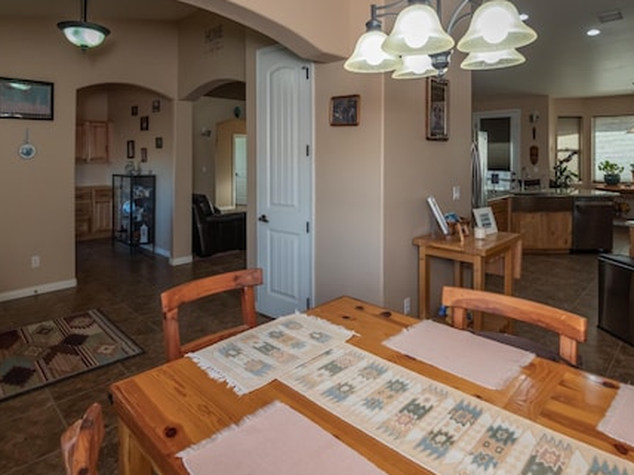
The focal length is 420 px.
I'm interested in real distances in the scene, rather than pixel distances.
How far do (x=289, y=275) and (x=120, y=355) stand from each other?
145cm

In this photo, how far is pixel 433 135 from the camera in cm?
335

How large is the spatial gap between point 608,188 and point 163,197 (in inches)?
349

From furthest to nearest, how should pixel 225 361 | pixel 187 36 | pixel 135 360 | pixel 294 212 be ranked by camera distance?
1. pixel 187 36
2. pixel 294 212
3. pixel 135 360
4. pixel 225 361

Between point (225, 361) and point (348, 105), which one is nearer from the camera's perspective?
point (225, 361)

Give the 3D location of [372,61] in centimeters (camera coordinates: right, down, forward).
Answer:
(22, -71, 166)

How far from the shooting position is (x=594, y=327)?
12.6ft

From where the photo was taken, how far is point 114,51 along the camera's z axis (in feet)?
15.6

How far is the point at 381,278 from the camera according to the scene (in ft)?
10.0

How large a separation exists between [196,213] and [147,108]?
2.03m

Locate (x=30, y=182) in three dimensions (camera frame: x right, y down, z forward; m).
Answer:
(-3.07, -0.59, 4.28)

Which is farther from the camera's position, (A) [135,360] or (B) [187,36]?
(B) [187,36]

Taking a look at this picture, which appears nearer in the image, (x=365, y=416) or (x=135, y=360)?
(x=365, y=416)

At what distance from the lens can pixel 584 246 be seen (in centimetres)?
656

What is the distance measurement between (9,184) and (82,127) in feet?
10.9

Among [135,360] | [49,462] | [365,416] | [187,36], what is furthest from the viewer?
[187,36]

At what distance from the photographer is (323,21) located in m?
2.85

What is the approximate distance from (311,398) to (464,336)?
26.3 inches

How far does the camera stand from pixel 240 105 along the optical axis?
826 cm

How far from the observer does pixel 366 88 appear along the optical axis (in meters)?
2.99

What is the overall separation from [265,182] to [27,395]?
2323mm

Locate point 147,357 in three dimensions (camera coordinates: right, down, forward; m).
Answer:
(-1.25, 0.87, 3.06)

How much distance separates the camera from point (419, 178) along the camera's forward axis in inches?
130
